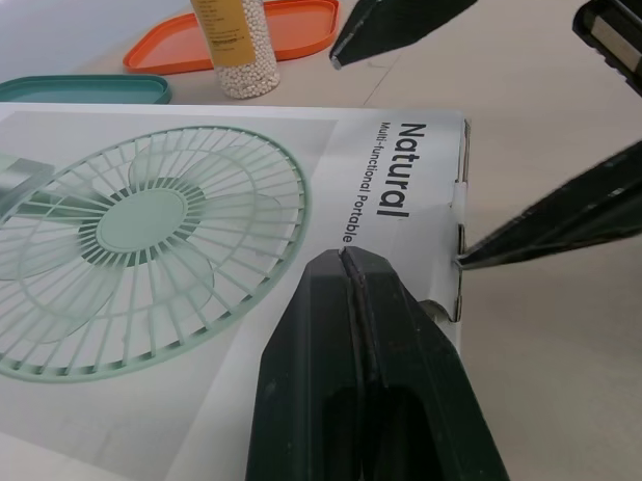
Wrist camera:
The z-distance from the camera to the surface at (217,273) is 4.4 inches.
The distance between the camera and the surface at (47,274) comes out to 4.7 inches.
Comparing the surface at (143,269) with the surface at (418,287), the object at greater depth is the surface at (143,269).
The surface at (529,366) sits 6.2 inches from the camera.
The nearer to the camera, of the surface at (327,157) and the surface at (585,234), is the surface at (585,234).
